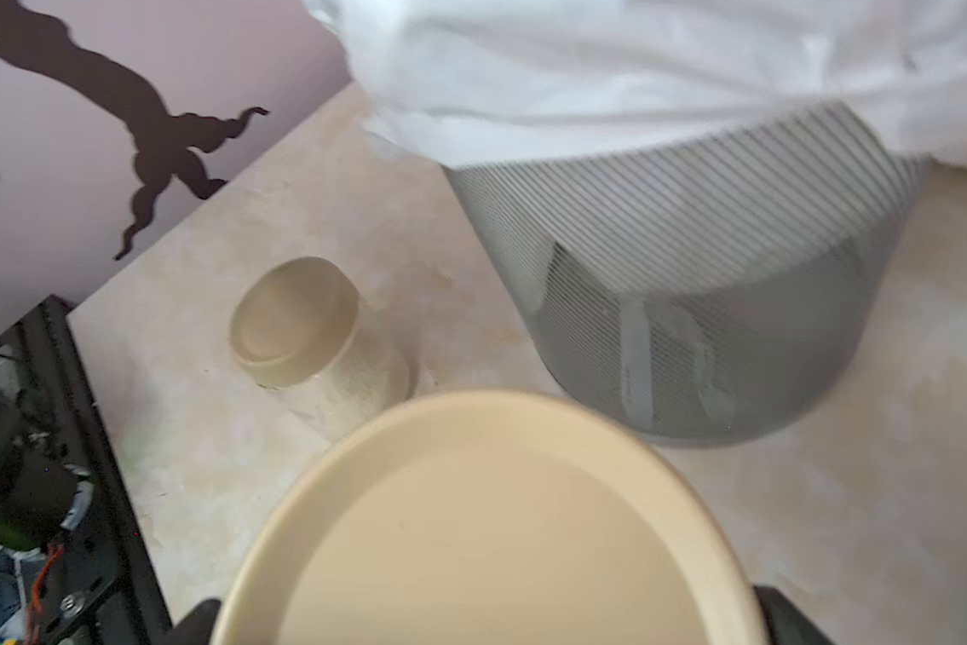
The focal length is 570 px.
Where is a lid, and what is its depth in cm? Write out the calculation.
Pixel: (490, 545)
Edges: (221, 611), (762, 611)
Apparent size = 762 - 221 = 541 px
True size ≈ 8.0 cm
Depth = focal length * true size / apparent size = 570 * 8.0 / 541 = 8.4 cm
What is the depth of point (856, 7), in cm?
12.4
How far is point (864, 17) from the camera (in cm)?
12.6
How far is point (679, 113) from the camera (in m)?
0.151
